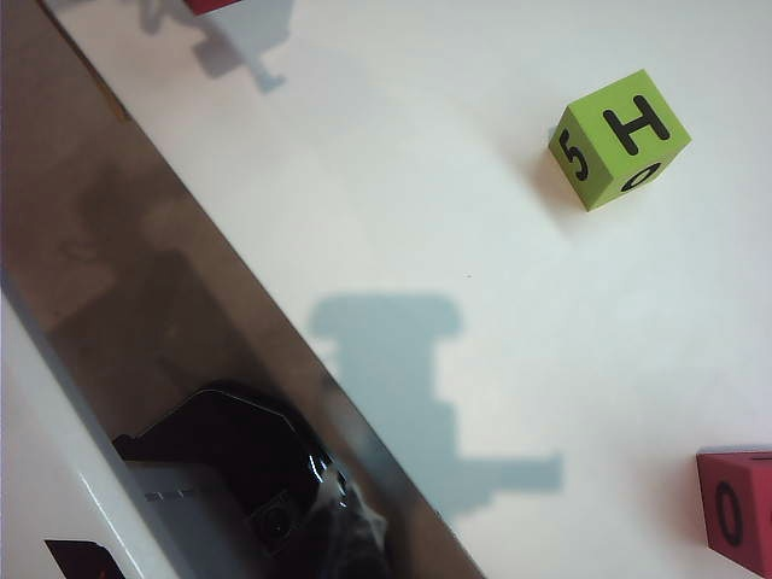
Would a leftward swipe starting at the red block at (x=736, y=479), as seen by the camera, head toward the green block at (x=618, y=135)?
Yes
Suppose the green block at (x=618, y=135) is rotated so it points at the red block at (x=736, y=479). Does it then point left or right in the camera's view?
Right
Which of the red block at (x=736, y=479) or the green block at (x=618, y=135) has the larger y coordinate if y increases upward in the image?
The green block
